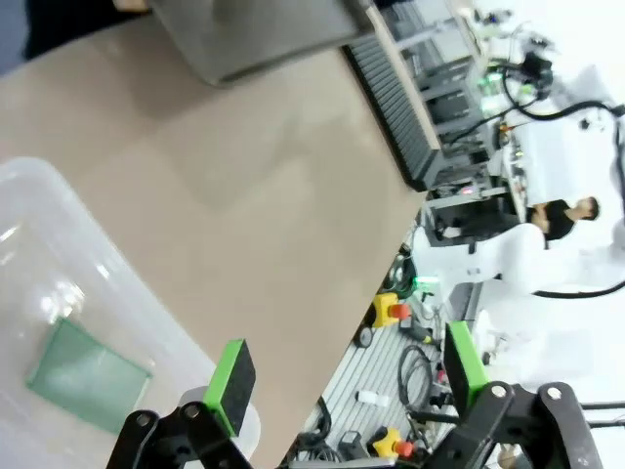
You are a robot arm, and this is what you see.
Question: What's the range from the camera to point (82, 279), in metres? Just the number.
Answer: 0.297

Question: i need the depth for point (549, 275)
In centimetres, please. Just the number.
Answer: 77.4

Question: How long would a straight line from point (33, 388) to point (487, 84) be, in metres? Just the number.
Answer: 3.022

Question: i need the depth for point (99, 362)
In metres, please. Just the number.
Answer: 0.297

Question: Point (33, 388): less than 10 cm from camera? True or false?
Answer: false

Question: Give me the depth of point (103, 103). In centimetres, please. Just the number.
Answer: 32.4

